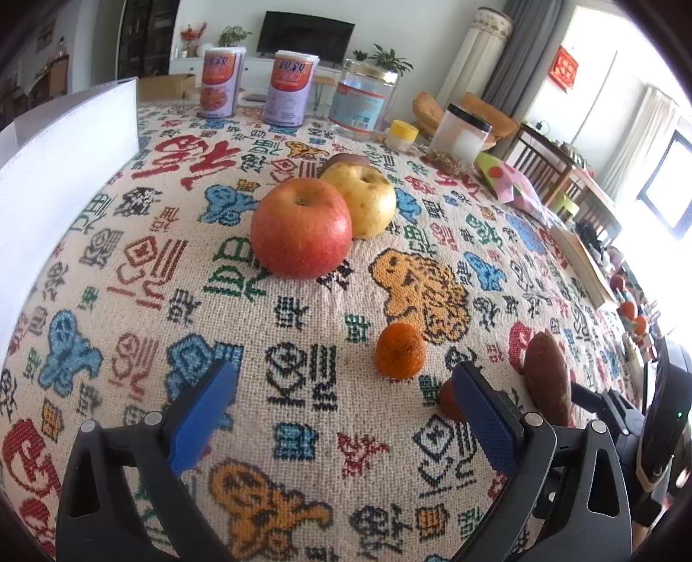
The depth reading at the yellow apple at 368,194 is 18.8 cm.
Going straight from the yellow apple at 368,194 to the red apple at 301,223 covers 7.1 cm.
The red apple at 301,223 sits 14.1 cm from the camera.
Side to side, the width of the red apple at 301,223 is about 6.1 cm.
